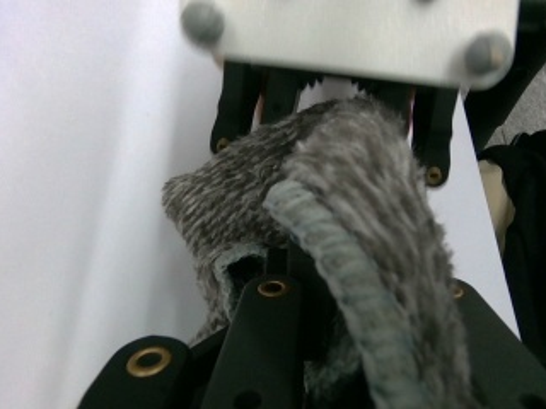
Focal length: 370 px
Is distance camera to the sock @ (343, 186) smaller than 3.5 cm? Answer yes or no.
No
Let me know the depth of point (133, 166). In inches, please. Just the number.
8.0
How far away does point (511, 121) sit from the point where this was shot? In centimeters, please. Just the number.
102.1
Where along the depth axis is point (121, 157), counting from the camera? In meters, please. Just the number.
0.204
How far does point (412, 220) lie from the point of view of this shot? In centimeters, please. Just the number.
6.8
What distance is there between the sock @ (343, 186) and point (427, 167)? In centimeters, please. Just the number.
7.1
